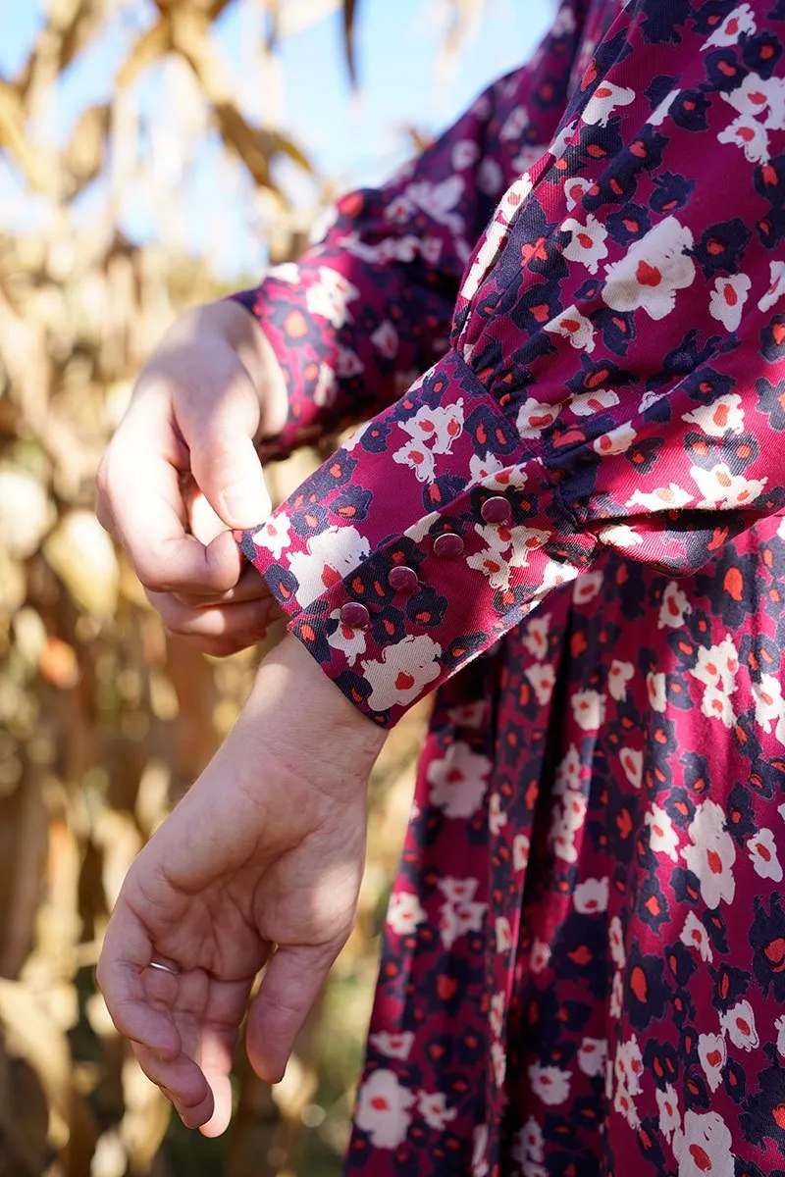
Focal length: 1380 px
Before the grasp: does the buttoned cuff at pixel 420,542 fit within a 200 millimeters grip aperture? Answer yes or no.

Yes

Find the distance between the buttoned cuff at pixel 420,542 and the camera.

467 millimeters

